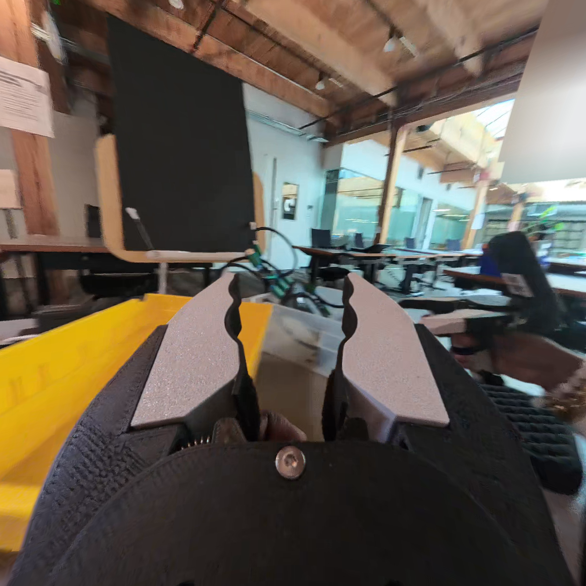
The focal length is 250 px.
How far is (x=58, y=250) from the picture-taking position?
1293mm

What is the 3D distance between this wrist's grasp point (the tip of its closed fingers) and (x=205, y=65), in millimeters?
691

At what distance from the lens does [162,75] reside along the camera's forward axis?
1.649ft

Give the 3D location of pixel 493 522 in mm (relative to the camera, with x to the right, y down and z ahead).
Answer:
(36, 41, 44)

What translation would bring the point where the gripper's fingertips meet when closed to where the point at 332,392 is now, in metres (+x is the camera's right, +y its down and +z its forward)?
(0.057, 0.151, 0.207)

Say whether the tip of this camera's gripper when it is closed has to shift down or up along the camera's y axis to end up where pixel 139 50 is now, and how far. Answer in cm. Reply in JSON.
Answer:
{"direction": "up", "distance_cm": 46.4}

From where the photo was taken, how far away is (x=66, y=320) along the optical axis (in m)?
0.427

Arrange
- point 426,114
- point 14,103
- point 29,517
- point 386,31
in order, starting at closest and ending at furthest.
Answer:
point 29,517 < point 14,103 < point 386,31 < point 426,114

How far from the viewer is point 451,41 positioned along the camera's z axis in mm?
2782

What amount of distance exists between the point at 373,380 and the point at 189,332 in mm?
63

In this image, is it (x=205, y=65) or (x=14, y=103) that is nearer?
(x=205, y=65)

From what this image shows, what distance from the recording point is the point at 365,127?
4871 millimetres

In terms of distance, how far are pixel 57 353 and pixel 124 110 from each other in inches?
17.81

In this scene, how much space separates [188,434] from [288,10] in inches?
165.77

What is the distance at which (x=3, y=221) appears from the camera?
3.890 m

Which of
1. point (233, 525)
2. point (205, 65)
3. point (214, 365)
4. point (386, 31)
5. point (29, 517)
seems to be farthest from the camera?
point (386, 31)

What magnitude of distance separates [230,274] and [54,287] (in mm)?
2837

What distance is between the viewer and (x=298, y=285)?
558 millimetres

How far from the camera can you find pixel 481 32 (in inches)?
117.31

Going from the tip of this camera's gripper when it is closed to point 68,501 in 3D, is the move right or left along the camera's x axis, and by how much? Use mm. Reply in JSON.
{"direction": "left", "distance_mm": 43}

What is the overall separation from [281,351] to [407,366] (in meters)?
0.393

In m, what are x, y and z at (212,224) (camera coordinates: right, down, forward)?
(-0.180, -0.153, 0.551)

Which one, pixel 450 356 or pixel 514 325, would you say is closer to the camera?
pixel 450 356

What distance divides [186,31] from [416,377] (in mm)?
4930

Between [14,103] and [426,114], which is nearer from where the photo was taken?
[14,103]

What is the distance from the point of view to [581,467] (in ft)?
0.800

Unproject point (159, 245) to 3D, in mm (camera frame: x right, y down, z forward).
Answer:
(-263, -93, 482)
